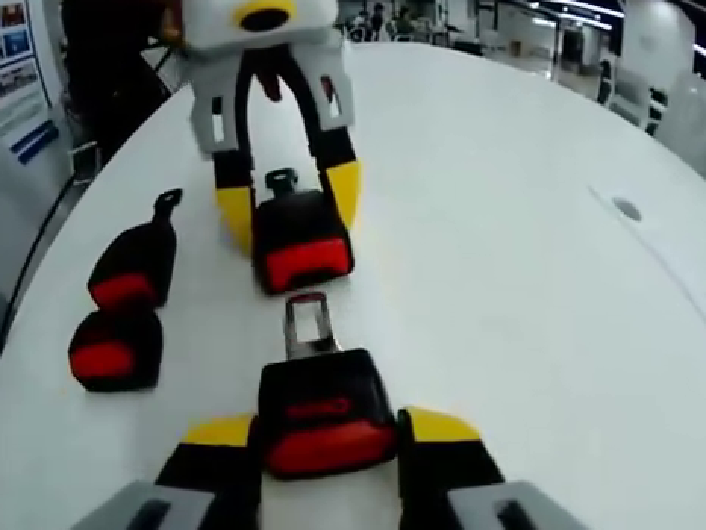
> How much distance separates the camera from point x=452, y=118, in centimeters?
39.5 centimeters
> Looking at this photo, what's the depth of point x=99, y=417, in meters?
0.115 meters
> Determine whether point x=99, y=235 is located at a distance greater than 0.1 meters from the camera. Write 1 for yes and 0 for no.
1
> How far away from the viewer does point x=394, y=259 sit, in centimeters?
19.5 centimeters
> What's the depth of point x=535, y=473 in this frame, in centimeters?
9.9 centimeters
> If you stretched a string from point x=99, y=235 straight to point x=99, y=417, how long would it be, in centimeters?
19.8 centimeters
